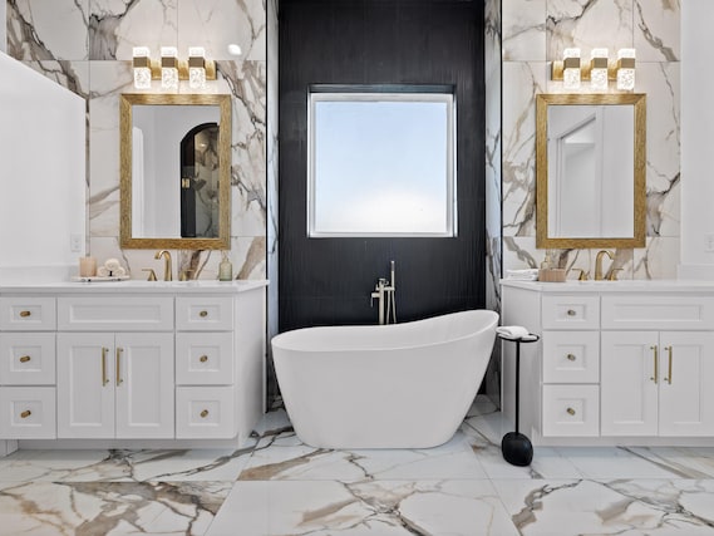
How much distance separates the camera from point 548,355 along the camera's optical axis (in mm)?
2453

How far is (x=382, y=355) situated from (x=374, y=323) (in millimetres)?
1087

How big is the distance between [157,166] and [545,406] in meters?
2.61

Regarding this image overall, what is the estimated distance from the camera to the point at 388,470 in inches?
91.8

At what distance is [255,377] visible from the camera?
295 cm

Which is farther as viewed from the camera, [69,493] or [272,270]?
[272,270]

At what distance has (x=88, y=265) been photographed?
2914 mm

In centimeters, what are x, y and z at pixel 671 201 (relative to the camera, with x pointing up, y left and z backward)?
(42, -197, -312)

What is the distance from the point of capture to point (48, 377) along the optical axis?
98.4 inches

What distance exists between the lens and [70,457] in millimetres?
2523

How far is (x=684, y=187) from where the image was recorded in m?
3.11

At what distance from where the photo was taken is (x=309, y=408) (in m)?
2.56

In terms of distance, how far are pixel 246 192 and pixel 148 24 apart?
1.19m

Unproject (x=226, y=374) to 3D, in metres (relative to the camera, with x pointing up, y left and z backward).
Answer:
(-0.52, 0.64, -2.51)

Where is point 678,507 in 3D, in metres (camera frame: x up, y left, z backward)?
(-0.93, -1.25, -1.95)

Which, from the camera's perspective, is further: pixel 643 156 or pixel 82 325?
pixel 643 156

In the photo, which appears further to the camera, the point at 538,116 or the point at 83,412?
the point at 538,116

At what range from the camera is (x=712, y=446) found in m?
2.54

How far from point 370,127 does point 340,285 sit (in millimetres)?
1164

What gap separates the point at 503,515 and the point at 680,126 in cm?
263

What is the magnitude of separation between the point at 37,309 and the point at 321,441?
60.0 inches
